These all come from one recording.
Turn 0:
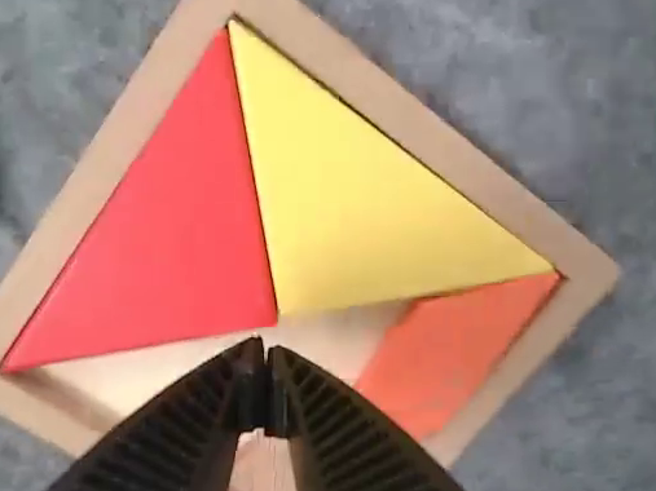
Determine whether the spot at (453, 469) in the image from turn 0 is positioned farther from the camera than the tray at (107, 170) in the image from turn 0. Yes.
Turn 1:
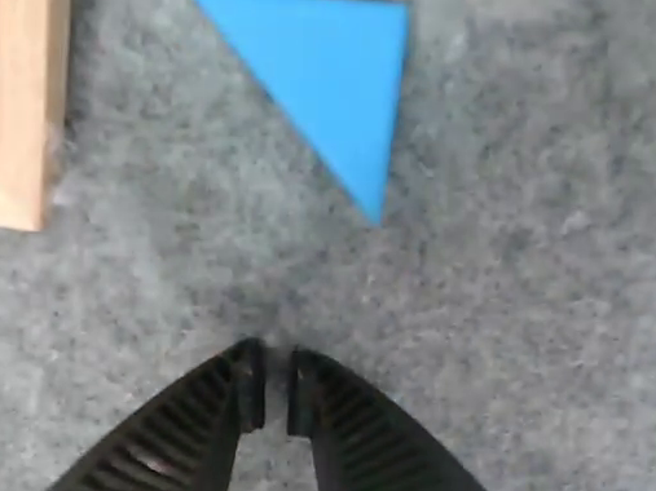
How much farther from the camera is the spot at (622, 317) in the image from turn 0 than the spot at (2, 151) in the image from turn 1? 7 centimetres.
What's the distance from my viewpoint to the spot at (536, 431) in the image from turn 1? Approximately 12 centimetres.
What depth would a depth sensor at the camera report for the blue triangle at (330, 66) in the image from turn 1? Approximately 9 centimetres.
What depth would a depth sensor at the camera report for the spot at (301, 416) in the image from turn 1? Approximately 11 centimetres.
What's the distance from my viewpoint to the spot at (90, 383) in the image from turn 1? Approximately 12 centimetres.
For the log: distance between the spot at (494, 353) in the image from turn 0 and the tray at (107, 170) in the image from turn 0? Approximately 10 centimetres.
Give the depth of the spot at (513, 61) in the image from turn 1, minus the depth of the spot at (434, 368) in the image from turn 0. -5 centimetres.
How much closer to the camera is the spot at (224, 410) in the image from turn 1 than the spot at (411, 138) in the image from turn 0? 4 centimetres.
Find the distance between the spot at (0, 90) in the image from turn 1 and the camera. Approximately 9 centimetres.
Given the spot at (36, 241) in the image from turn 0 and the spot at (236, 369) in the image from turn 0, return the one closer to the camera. The spot at (236, 369) in the image from turn 0.
